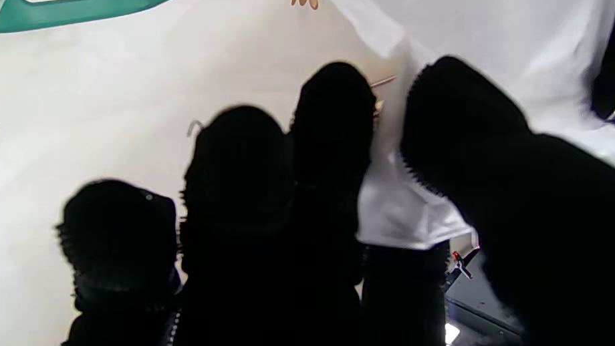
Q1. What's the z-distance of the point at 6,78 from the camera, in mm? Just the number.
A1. 510

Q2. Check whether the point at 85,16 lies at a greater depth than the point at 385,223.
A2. yes

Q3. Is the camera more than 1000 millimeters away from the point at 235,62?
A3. no

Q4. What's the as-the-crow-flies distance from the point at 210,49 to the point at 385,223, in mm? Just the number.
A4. 649

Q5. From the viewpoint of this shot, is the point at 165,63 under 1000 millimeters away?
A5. yes

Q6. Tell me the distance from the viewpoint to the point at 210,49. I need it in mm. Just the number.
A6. 674

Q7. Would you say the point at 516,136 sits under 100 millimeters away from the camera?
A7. yes

